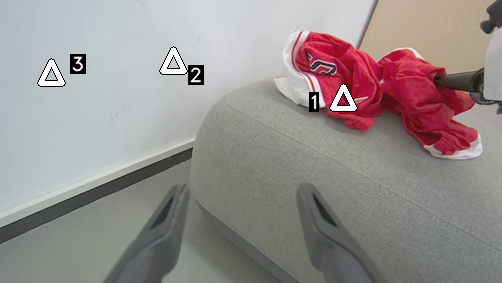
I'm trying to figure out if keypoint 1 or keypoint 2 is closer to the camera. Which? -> Keypoint 1
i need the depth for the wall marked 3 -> Roughly 17.7 inches
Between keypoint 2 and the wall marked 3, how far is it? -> Roughly 10.6 inches
